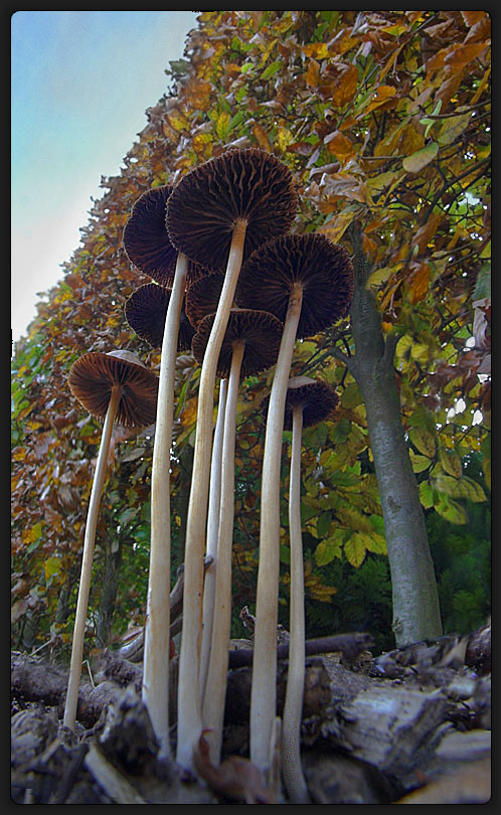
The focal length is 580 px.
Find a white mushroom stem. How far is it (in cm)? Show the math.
Pixel: (200, 518)
Endpoints: (180, 764), (240, 220)
Size in pixels = √((240 - 180)² + (764 - 220)²) = 547 px
True size ≈ 9.5 cm
Distance = focal length · true size / size in pixels = 580 · 9.5 / 547 = 10.1 cm
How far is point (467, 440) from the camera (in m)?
0.160
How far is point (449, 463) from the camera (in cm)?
15.5
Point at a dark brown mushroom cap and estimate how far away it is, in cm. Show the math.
Pixel: (229, 204)
Endpoints: (170, 237), (290, 172)
Size in pixels = √((290 - 170)² + (237 - 172)²) = 136 px
True size ≈ 2.7 cm
Distance = focal length · true size / size in pixels = 580 · 2.7 / 136 = 11.5 cm
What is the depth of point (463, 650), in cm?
11.9
